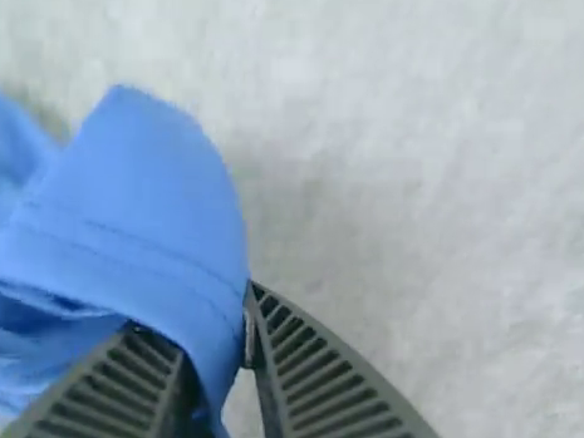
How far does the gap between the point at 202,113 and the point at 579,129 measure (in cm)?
28.0

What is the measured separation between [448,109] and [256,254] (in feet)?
0.606

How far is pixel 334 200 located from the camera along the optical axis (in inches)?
13.89

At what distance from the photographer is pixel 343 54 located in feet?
1.335

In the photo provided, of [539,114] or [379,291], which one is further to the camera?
[539,114]

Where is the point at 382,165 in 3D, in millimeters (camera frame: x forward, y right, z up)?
(373, 59, 36)

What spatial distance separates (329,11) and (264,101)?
0.103 m

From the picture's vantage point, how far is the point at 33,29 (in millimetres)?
354

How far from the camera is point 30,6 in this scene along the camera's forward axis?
0.361m

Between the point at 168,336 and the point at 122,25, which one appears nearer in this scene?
the point at 168,336

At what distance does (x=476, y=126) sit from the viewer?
1.335 ft

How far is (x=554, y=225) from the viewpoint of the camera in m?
0.385

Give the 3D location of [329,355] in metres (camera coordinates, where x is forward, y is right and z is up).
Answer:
(0.106, 0.007, -0.025)

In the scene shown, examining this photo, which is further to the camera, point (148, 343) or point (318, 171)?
point (318, 171)

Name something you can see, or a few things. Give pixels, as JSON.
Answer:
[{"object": "blue shirt", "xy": [131, 231]}]

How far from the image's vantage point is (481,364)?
1.077 ft

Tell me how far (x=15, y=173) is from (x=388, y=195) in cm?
21.8

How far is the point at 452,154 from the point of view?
390mm
